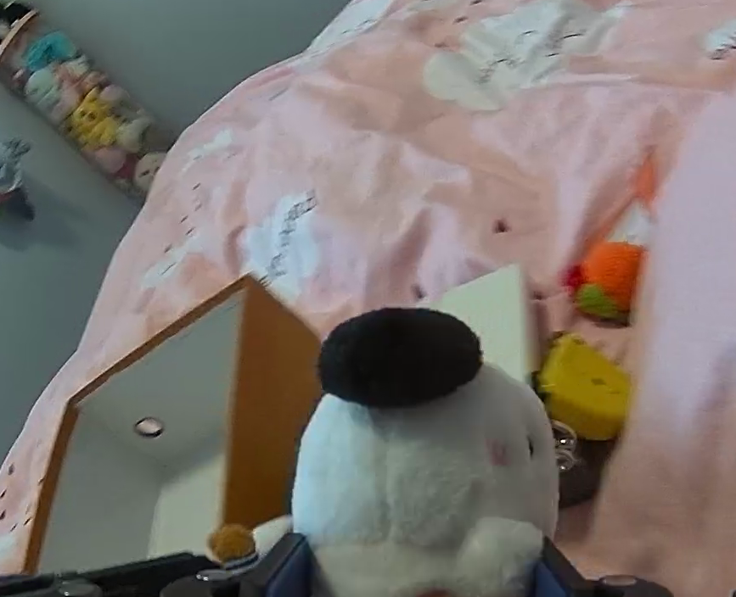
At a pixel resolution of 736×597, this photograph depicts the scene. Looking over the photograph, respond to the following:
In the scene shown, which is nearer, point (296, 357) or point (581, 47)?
point (296, 357)

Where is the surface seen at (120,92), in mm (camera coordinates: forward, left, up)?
(2129, 904, 774)

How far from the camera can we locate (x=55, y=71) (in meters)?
1.96

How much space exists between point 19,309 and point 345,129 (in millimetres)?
1543

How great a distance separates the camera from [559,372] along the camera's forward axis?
0.29 m

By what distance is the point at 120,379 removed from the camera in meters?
0.47

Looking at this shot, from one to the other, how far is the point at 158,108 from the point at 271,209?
184.4 centimetres

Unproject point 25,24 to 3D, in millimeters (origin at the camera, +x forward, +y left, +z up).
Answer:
(1869, 1207, 1011)

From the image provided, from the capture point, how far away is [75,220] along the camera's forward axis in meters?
2.07

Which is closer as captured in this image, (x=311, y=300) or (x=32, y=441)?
(x=311, y=300)

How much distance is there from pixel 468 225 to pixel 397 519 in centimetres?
35.9

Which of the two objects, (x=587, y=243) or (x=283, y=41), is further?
(x=283, y=41)

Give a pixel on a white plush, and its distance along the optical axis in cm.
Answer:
[420,481], 12.0 cm

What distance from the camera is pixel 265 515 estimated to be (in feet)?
0.98

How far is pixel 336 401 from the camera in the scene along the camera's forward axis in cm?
13.5

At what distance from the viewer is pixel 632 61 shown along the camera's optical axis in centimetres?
48.7

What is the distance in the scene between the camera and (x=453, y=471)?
120 millimetres

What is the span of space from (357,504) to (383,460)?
0.033ft
